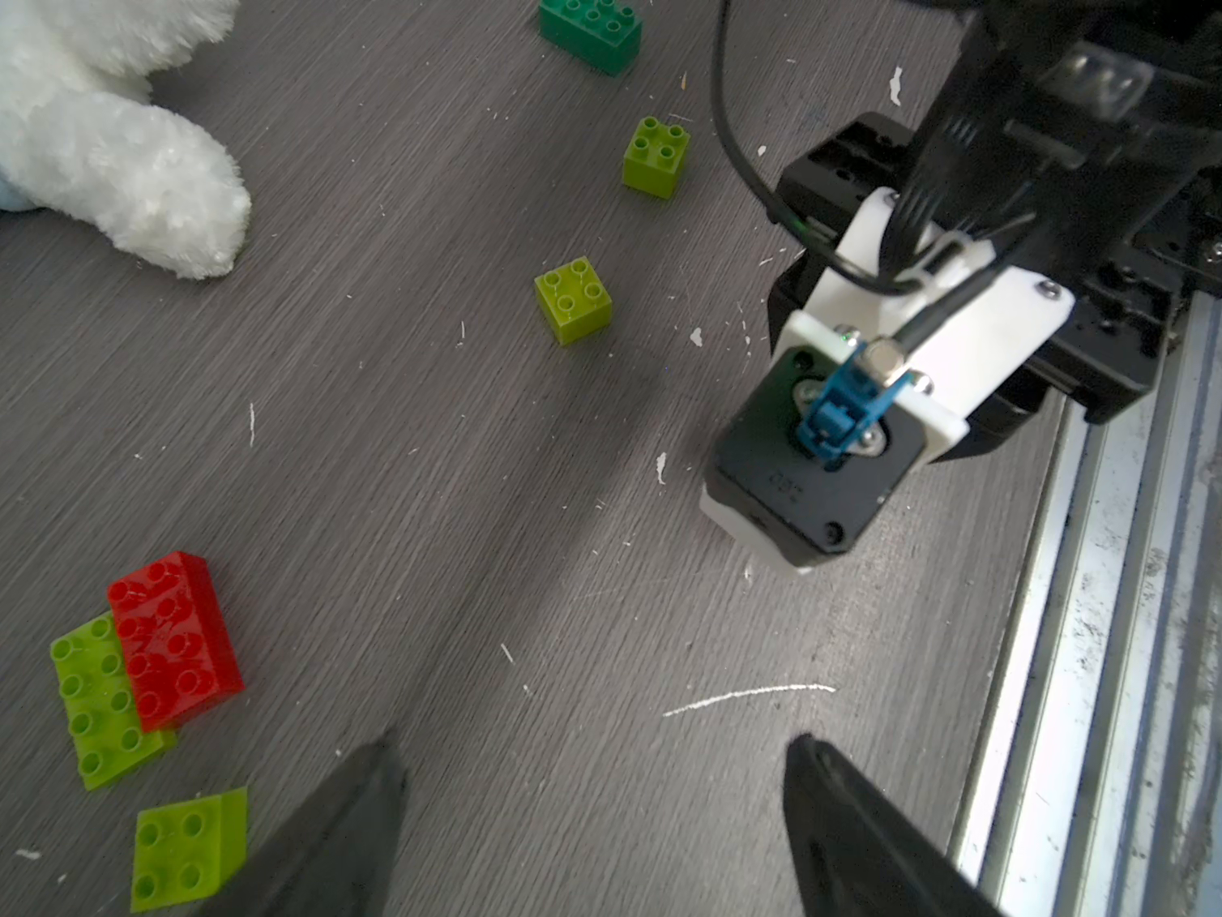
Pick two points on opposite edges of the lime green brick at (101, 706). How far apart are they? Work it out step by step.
Physical size ≈ 6.4 cm
Endpoints: (63, 636), (134, 768)
Size in the image = √((134 - 63)² + (768 - 636)²) = 150 px
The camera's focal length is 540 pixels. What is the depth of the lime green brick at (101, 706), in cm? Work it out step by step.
Depth = focal length · physical size / size in the image = 540 · 6.4 / 150 = 23.0 cm
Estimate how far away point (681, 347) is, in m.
0.299
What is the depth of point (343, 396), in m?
0.287
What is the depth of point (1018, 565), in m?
0.266
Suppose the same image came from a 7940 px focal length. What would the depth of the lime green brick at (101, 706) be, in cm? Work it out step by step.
Depth = focal length · physical size / size in the image = 7940 · 6.4 / 150 = 338.8 cm
